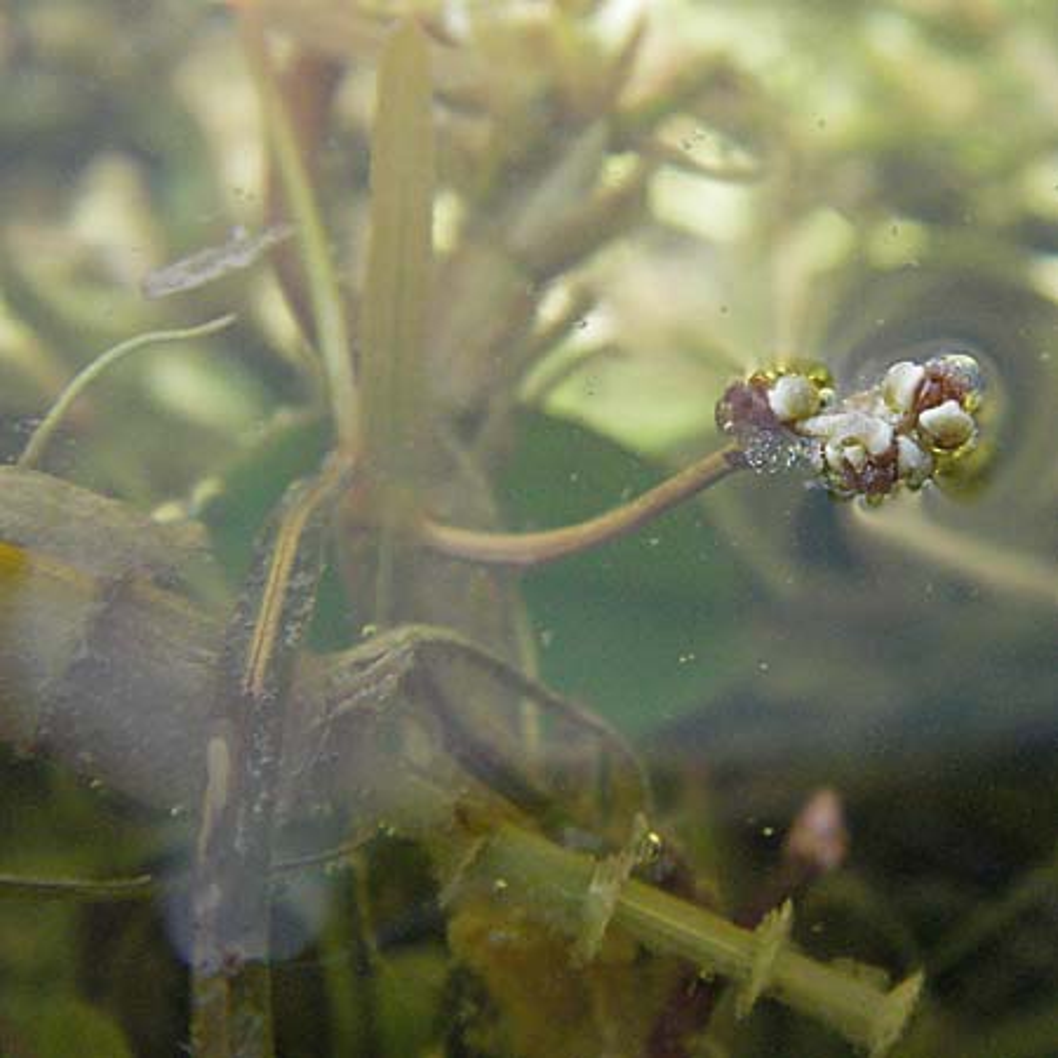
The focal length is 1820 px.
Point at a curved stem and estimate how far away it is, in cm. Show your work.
Position in the image: (581, 530)
Edges: (426, 546), (744, 466)
Size in pixels = √((744 − 426)² + (546 − 466)²) = 328 px
Actual size ≈ 1.8 cm
Depth = focal length × actual size / size in pixels = 1820 × 1.8 / 328 = 10.0 cm
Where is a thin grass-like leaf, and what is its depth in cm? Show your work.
Position in the image: (396, 257)
Edges: (391, 483), (405, 22)
Size in pixels = √((405 − 391)² + (483 − 22)²) = 461 px
Actual size ≈ 2.6 cm
Depth = focal length × actual size / size in pixels = 1820 × 2.6 / 461 = 10.3 cm
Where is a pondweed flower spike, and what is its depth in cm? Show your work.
Position in the image: (781, 438)
Edges: (429, 546), (979, 391)
Size in pixels = √((979 − 429)² + (546 − 391)²) = 571 px
Actual size ≈ 3.0 cm
Depth = focal length × actual size / size in pixels = 1820 × 3.0 / 571 = 9.6 cm
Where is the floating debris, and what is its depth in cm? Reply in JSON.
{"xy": [215, 262], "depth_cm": 11.0}
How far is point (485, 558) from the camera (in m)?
0.10
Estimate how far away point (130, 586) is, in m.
0.10
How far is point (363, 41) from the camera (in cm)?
11.5
